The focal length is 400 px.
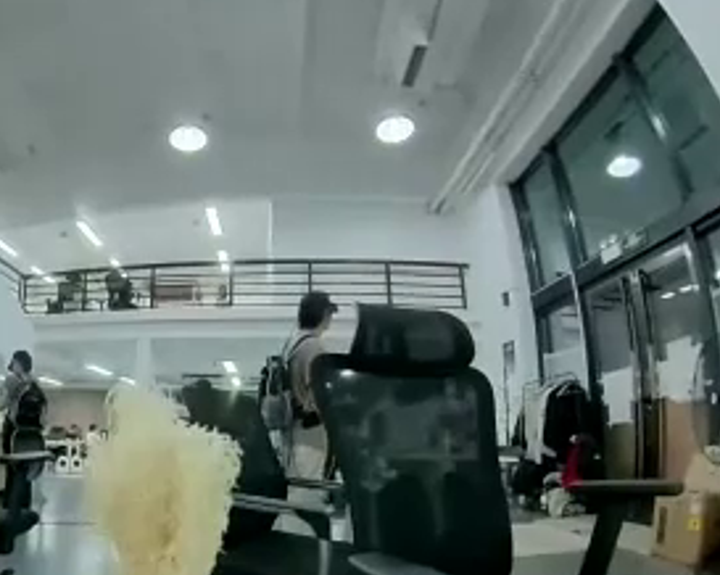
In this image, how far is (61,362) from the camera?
15.712 feet

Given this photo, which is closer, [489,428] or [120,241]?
[489,428]

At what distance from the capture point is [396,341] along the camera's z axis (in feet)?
3.31

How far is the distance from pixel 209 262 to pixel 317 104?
2.70m

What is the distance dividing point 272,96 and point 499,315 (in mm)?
3968

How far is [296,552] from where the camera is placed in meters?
1.04

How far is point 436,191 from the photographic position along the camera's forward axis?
6697 mm

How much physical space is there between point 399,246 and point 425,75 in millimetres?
2365

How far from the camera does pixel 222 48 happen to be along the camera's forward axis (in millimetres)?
4502

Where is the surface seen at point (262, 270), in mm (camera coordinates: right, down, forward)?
(-1397, -284, 5945)

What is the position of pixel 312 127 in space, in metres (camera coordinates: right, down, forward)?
(-0.540, -2.193, 5.684)

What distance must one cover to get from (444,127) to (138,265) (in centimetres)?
485.5

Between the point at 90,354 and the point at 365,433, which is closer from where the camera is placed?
the point at 365,433

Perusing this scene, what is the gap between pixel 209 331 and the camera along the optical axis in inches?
207.50

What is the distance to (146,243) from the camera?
581.8 cm

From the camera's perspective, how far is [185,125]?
525.9cm

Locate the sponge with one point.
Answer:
(162, 478)
